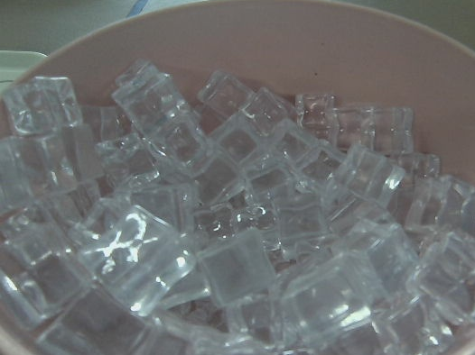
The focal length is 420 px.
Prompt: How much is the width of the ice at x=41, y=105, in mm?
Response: approximately 24mm

